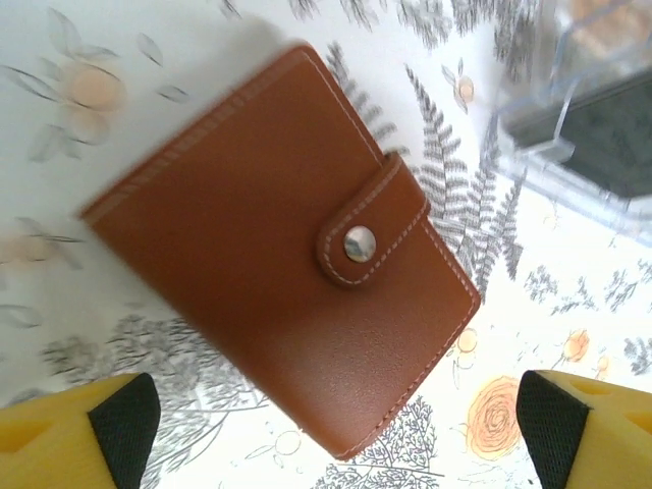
how wide the wallet at (283,234) is? Give it in cm. Answer: 10.2 cm
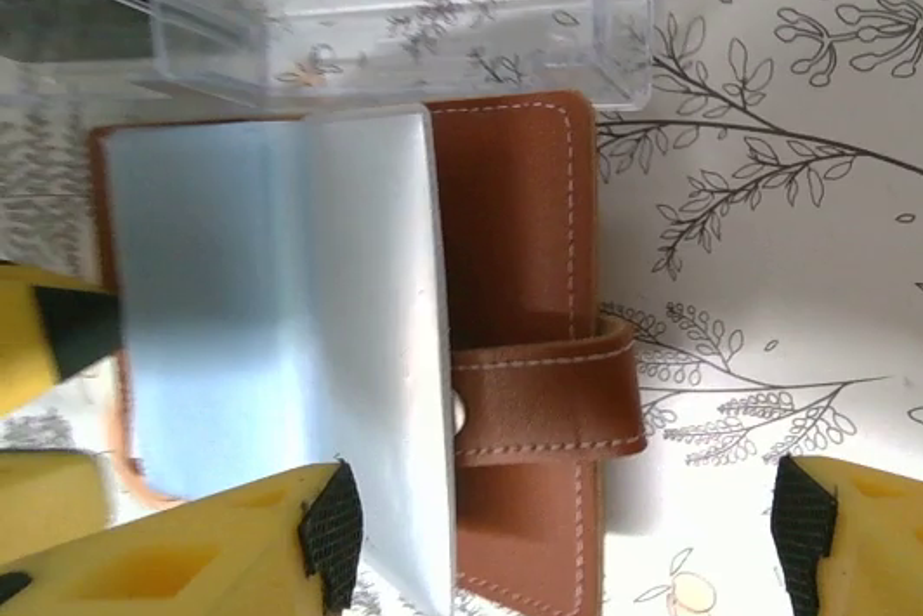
how wide the leather strap at (542,401) is? Give it in cm. Answer: 2.0 cm
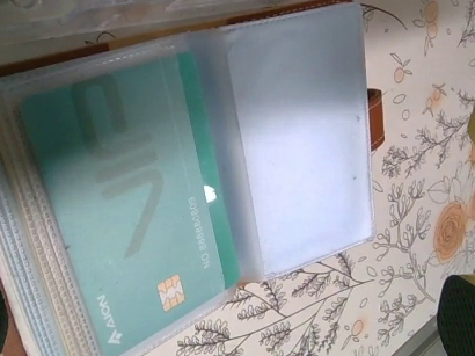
how wide the teal credit card at (122,144) is? Give it in cm. Answer: 5.4 cm
